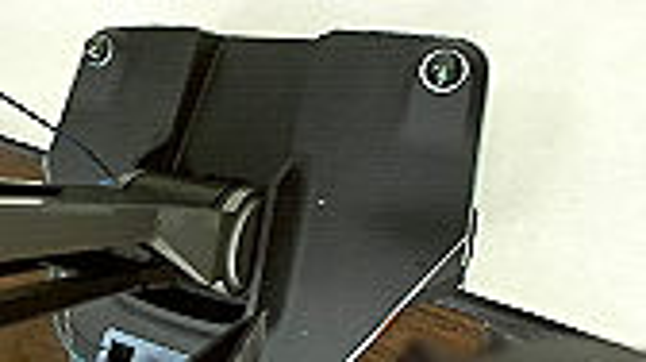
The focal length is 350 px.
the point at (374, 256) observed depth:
0.403 m
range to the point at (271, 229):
0.405 m
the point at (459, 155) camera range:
0.408 m
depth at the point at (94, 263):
0.294 m
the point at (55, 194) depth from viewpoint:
0.287 m
